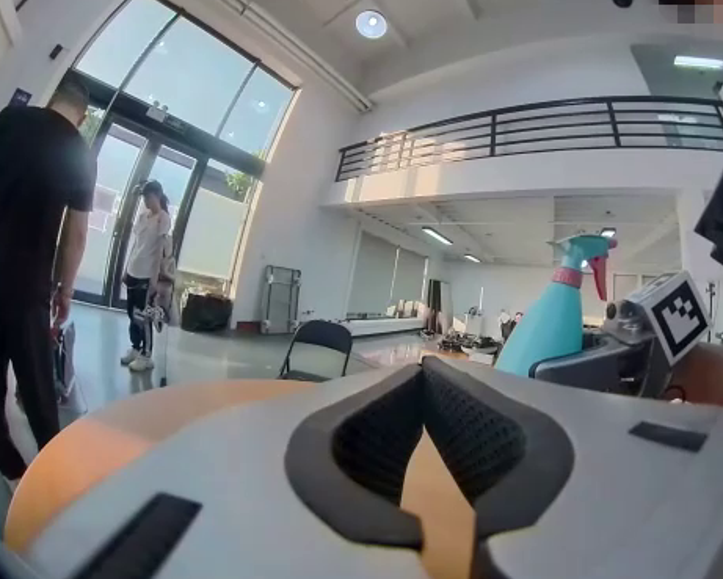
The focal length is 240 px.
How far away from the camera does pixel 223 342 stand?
2787 millimetres

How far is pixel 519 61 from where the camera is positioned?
1739 millimetres

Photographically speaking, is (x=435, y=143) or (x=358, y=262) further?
(x=358, y=262)

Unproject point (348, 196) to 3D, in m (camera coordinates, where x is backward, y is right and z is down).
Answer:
(-3.405, -0.223, -1.373)

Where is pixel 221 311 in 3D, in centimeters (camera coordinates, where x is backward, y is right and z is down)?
(-308.0, -184.4, 32.7)

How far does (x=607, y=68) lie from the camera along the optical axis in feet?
3.255

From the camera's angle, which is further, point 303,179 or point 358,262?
point 358,262

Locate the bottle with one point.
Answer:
(554, 317)

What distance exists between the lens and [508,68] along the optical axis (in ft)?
6.106

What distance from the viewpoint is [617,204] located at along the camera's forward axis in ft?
5.293

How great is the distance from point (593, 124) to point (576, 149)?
429mm

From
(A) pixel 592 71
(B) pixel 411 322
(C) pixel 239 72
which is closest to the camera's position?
(A) pixel 592 71

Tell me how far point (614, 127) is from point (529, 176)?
106.9 centimetres

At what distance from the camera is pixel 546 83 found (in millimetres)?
1562

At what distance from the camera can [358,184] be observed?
10.800ft

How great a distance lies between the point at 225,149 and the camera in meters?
2.855

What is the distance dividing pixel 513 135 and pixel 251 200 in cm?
364.8

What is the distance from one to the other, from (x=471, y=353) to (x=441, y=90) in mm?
3627
